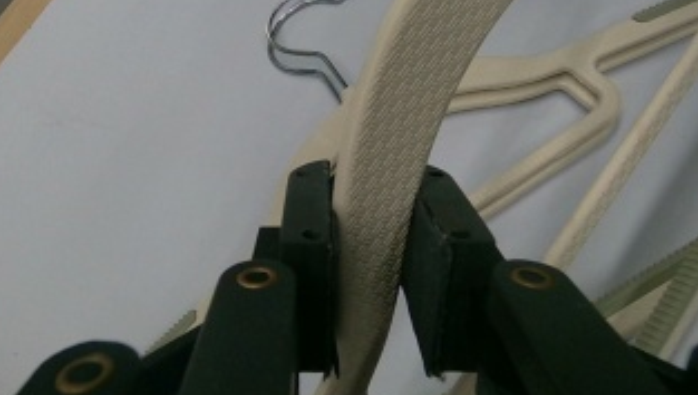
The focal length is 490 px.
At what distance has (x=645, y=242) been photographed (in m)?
0.165

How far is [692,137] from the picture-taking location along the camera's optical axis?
0.565 ft

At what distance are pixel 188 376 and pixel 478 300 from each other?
45 mm

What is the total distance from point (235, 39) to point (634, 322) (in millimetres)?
221

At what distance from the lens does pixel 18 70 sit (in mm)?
311

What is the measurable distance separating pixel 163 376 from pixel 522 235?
14.2 cm

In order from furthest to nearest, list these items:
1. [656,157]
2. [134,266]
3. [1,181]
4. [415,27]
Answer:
[1,181], [134,266], [656,157], [415,27]

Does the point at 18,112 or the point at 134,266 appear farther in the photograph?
the point at 18,112

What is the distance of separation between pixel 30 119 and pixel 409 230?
296 millimetres

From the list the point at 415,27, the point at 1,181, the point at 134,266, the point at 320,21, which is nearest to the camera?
the point at 415,27

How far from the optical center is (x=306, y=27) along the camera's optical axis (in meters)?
0.246

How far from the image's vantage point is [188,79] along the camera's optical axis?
0.846ft

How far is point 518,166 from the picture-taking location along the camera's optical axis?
18.3 cm

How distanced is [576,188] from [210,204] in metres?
0.152

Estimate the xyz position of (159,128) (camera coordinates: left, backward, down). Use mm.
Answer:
(102, -251, -37)

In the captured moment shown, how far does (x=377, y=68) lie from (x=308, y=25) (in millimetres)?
185

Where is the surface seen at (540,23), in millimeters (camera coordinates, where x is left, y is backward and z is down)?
(-81, -206, -74)

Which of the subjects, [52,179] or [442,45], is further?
[52,179]

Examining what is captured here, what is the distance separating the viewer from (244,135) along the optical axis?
0.761 feet

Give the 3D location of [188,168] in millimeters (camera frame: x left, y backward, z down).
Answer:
(80, -235, -14)

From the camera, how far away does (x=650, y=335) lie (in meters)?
0.139

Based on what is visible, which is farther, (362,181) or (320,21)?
(320,21)

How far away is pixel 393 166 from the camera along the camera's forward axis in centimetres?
8.3
